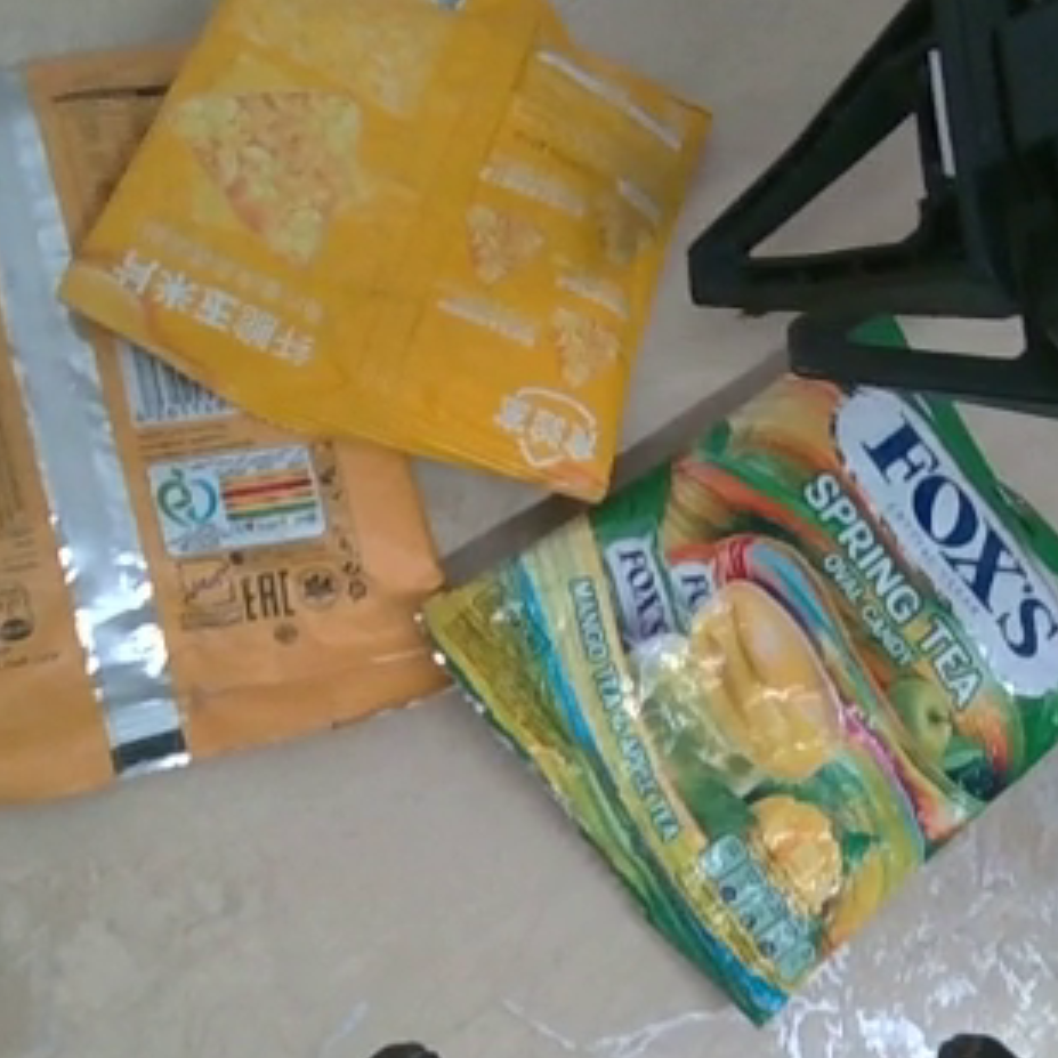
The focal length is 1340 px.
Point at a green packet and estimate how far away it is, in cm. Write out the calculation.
Position in the image: (772, 669)
Edge pixels: (639, 482), (954, 838)
Size in pixels = sqrt((954 - 639)^2 + (838 - 482)^2) = 475 px
Physical size: about 12.5 cm
Depth = focal length * physical size / size in pixels = 1340 * 12.5 / 475 = 35.3 cm
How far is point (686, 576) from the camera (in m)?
0.337
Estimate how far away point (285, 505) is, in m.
0.320
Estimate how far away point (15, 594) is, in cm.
29.5
